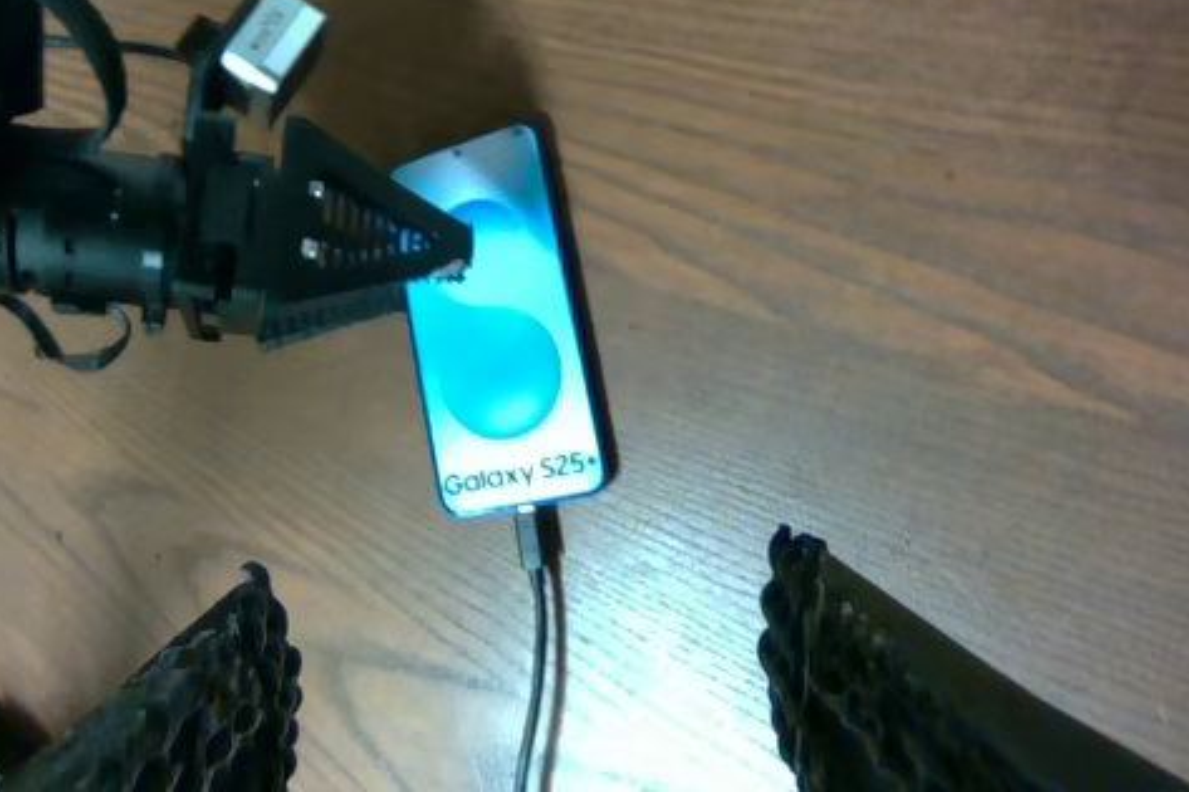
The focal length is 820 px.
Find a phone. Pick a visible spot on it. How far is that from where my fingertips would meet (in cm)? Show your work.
Where the fingertips would meet: pixel (498, 635), depth ≈ 9.5 cm
Phone: pixel (504, 350), depth ≈ 33.8 cm
Ahead = object depth - fingertip depth = 33.8 - 9.5 = 24.3 cm
Right of the fingertips ≈ 0.2 cm
Down from the fingertips ≈ -2.9 cm
Straight-line distance = √(ahead² + right² + down²) = √(24.3² + 0.2² + (-2.9)²) = 24.5 cm
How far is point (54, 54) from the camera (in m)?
0.537
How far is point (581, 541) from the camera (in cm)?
33.0
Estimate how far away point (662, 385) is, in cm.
31.7
